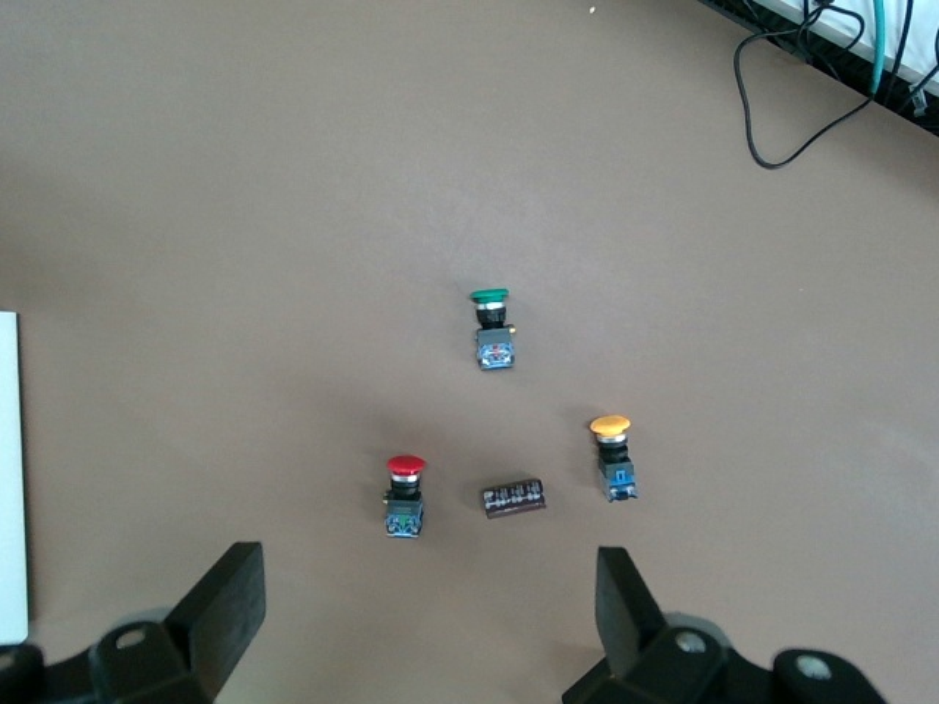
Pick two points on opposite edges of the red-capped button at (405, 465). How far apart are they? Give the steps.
Physical span ~ 3.6 cm
Opposite edges: (388, 465), (424, 465)
Apparent span = 424 - 388 = 36 px
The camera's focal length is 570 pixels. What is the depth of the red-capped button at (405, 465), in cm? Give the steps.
Depth = focal length * physical span / apparent span = 570 * 3.6 / 36 = 57.0 cm
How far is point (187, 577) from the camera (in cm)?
60.1
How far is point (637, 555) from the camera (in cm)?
59.6
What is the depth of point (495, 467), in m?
0.591
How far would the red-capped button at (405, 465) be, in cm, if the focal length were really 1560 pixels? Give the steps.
Depth = focal length * physical span / apparent span = 1560 * 3.6 / 36 = 156.0 cm
